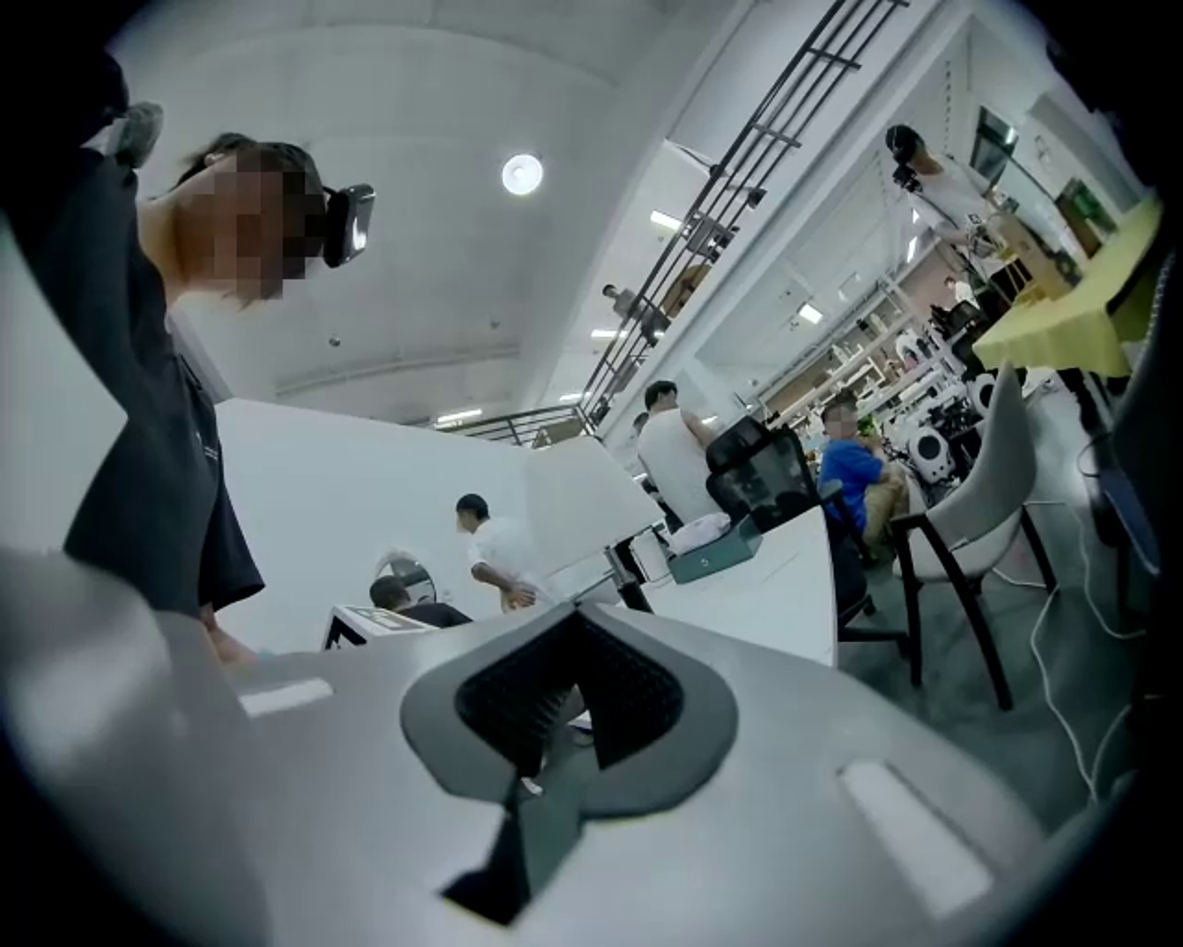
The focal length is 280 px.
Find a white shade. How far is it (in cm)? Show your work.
Pixel: (581, 494)
Edge pixels: (528, 521), (625, 471)
Apparent span = √((625 - 528)² + (521 - 471)²) = 109 px
Physical span ≈ 14.9 cm
Depth = focal length · physical span / apparent span = 280 · 14.9 / 109 = 38.3 cm
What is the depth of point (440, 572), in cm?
184.5
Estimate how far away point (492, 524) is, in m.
1.42
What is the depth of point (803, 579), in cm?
33.0
